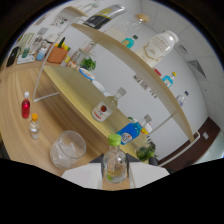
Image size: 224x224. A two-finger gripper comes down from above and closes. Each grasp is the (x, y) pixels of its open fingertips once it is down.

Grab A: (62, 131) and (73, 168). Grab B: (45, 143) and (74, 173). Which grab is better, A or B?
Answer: A

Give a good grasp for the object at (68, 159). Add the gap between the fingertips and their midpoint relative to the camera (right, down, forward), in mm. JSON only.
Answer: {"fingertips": [[54, 134], [83, 162]], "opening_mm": 86, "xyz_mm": [-94, 79, 158]}

